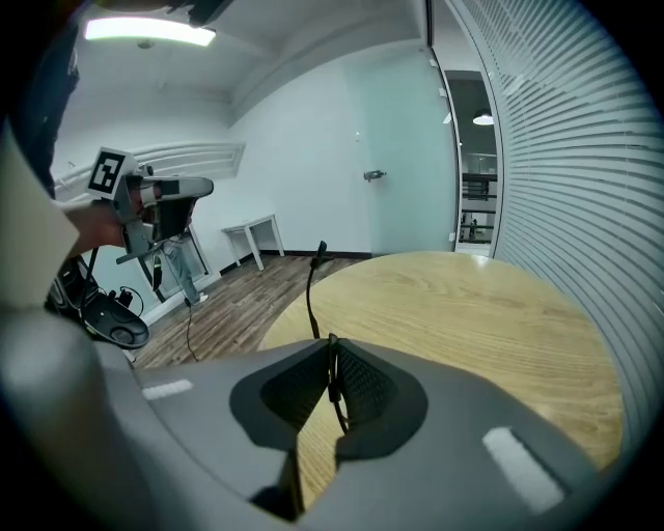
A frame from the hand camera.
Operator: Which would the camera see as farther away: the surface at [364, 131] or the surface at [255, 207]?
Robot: surface at [255, 207]
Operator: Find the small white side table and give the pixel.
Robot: [248, 225]
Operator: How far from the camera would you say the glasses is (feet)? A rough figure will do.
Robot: not in frame
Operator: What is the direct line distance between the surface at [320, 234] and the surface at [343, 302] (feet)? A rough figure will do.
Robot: 6
